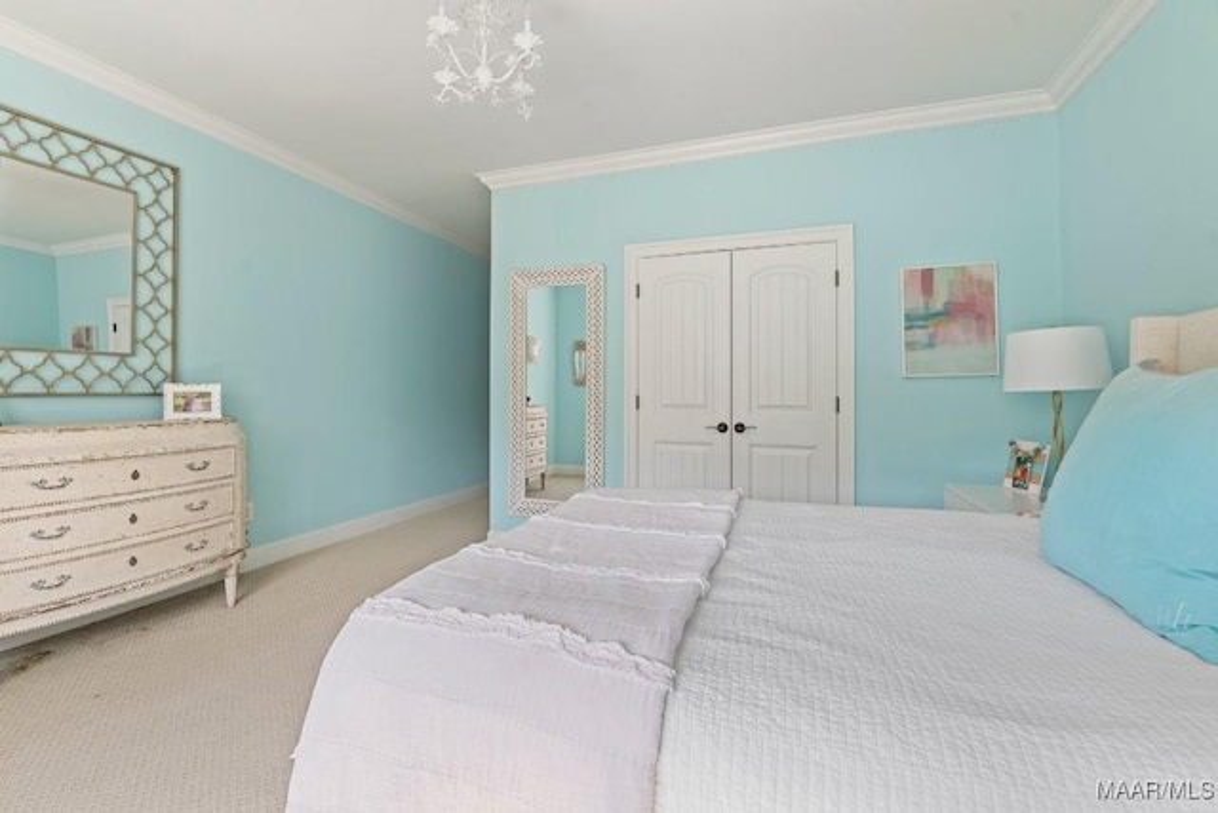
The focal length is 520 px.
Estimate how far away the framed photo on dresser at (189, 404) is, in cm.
270.9
